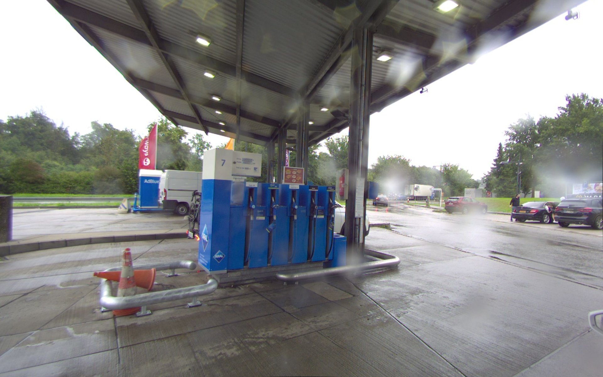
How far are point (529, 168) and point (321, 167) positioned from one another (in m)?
34.0

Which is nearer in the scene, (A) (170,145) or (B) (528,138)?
(A) (170,145)

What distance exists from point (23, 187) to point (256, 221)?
41.6 meters

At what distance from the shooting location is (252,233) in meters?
4.94

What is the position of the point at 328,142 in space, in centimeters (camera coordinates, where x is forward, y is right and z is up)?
(6385, 498, 959)

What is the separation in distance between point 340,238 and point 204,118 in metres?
17.5

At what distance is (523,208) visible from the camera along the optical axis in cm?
2029

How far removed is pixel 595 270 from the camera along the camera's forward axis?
20.9ft

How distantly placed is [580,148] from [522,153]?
8.31 metres

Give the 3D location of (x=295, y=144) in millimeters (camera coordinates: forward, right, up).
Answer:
(12023, -333, 1723)

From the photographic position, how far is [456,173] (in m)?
78.0

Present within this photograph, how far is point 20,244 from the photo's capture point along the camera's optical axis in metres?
7.00

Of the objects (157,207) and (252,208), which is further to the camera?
(157,207)

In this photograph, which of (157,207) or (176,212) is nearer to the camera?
(176,212)

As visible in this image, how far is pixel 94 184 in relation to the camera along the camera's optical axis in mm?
38060

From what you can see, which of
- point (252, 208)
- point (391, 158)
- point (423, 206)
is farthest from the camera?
point (391, 158)

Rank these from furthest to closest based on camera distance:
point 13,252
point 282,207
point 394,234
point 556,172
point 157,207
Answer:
point 556,172, point 157,207, point 394,234, point 13,252, point 282,207

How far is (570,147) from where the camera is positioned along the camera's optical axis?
154 feet

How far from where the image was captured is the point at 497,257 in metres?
7.22

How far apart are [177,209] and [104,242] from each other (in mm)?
9463

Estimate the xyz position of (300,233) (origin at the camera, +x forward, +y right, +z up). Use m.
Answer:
(5.46, -0.06, -0.72)

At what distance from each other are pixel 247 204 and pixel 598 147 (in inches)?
2114

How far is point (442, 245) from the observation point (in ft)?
28.1
